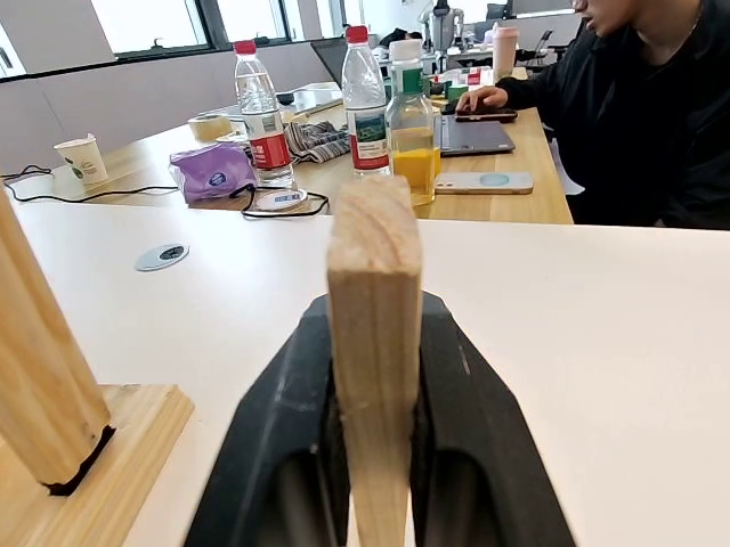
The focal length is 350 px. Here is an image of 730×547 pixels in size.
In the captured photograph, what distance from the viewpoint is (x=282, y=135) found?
60.1 cm

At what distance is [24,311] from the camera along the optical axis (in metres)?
0.133

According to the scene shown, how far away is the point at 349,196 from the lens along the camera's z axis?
74 mm

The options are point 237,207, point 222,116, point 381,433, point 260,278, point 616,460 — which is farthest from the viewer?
point 222,116

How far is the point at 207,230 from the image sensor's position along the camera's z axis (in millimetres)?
482

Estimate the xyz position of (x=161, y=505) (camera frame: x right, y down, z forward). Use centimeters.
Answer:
(-11.8, 12.4, 19.2)

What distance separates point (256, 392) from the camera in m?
0.063

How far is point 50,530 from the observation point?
0.519ft

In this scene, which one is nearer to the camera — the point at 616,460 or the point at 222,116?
the point at 616,460

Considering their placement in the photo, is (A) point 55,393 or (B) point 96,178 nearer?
(A) point 55,393

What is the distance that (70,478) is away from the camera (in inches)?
6.49

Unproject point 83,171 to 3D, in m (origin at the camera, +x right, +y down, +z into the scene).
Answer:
(-0.629, -0.238, 0.747)

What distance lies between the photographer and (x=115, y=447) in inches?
7.51

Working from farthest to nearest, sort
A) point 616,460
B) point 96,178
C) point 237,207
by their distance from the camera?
point 96,178
point 237,207
point 616,460

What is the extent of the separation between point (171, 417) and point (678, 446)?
29.5cm

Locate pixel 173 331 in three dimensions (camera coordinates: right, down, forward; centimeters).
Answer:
(-18.1, 4.4, 31.2)

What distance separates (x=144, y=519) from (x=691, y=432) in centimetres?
30.5

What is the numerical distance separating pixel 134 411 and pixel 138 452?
26mm

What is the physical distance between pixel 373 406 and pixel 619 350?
0.252 meters

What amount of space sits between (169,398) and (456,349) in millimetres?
219

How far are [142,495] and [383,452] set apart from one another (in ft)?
0.652

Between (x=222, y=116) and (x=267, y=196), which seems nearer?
(x=267, y=196)

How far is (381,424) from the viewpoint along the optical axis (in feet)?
0.214
